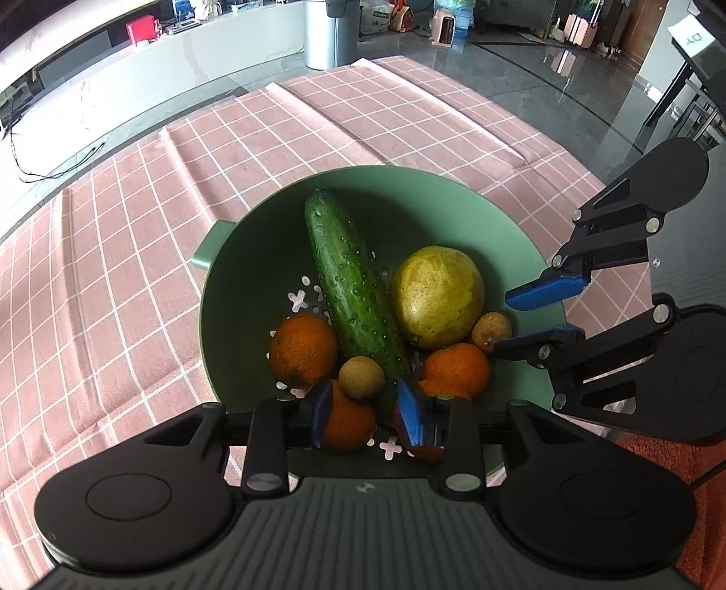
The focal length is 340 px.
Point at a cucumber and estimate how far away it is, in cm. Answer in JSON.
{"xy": [354, 289], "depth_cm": 19.3}
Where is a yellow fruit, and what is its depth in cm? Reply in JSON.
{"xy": [361, 377], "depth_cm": 17.3}
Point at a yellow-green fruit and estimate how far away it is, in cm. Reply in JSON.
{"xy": [437, 287], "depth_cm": 19.5}
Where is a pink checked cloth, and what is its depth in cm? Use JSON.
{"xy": [99, 285], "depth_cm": 24.6}
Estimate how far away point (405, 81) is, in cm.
43.5
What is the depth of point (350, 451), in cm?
18.1
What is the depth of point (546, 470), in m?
0.057
